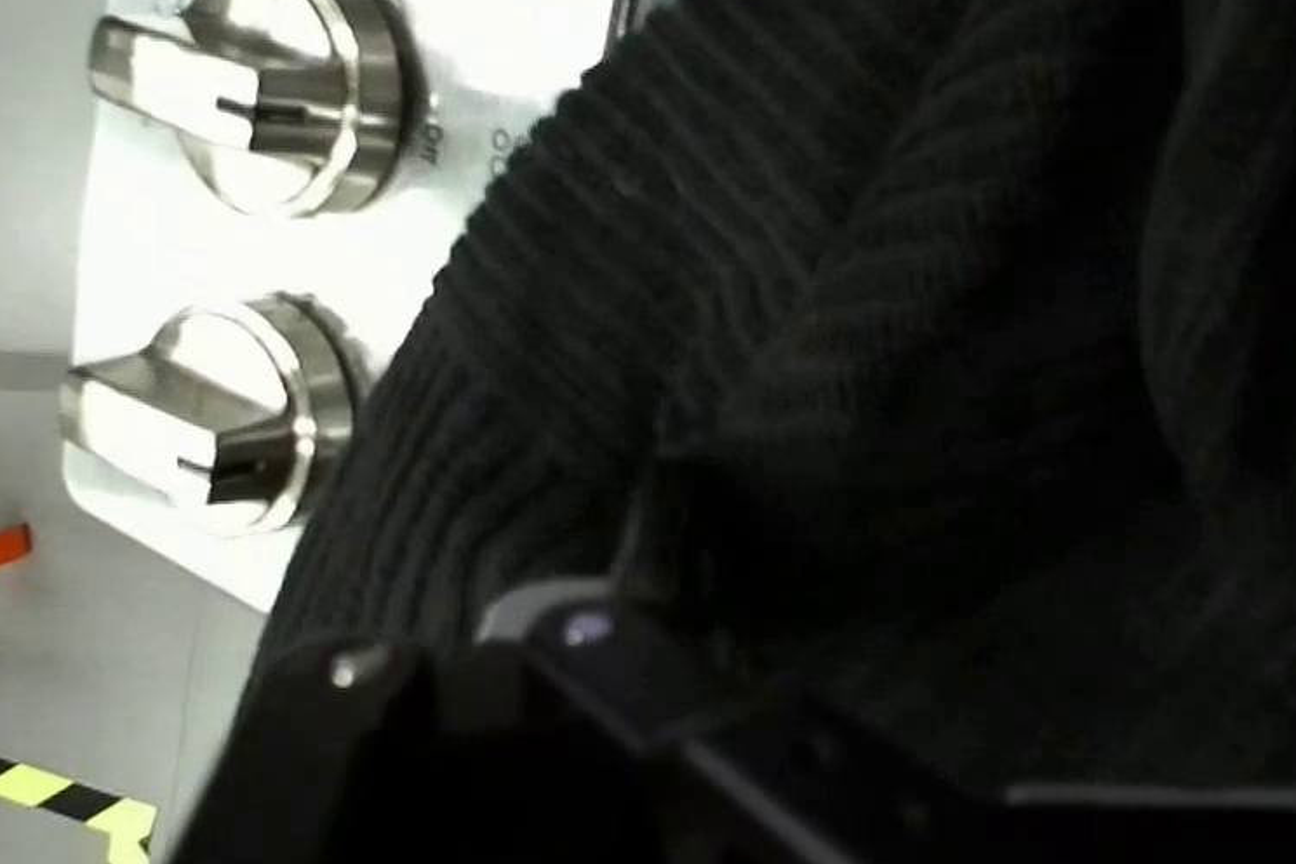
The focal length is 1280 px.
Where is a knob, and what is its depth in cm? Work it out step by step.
Pixel: (267, 72)
Edge pixels: (93, 88), (402, 88)
Apparent size = 402 − 93 = 309 px
Real size ≈ 5.5 cm
Distance = focal length × real size / apparent size = 1280 × 5.5 / 309 = 22.8 cm
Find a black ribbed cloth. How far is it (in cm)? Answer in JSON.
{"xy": [1001, 332], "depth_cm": 14.9}
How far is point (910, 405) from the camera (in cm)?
14.7
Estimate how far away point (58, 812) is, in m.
1.574
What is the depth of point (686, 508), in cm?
14.0
